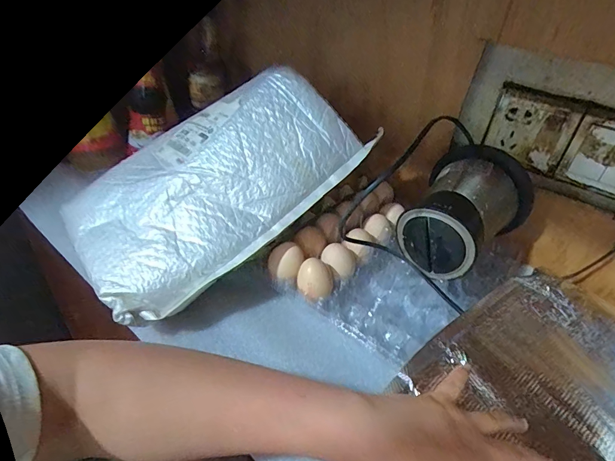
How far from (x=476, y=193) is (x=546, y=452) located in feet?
0.780

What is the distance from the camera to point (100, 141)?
581mm

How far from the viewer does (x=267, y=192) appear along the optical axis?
0.404 metres

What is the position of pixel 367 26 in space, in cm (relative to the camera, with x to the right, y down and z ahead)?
(8.5, -29.2, 54.6)

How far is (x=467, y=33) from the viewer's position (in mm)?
447

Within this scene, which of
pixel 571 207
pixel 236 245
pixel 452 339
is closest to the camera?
pixel 452 339

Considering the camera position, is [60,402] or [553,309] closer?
[60,402]

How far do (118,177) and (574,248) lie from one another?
54.8 centimetres

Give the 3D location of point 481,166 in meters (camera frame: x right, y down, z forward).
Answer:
(0.194, -0.071, 0.425)

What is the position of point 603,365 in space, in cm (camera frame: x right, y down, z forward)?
(29.4, 13.5, 38.0)

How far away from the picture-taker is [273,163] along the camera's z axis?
1.330 feet

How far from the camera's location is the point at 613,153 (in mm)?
414

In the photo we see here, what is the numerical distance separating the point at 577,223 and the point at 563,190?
0.143ft

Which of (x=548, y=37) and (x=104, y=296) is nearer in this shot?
(x=104, y=296)

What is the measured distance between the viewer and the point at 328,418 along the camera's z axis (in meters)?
0.241

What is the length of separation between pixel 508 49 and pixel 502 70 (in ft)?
0.073

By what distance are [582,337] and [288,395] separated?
0.329 m

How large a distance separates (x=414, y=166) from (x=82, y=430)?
1.678 ft

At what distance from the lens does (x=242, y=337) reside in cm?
39.9

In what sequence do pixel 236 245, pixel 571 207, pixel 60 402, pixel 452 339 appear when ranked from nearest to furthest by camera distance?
pixel 60 402
pixel 452 339
pixel 236 245
pixel 571 207

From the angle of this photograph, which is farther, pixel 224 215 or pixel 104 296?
pixel 224 215

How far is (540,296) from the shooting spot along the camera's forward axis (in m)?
0.402

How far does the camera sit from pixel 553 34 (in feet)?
1.322
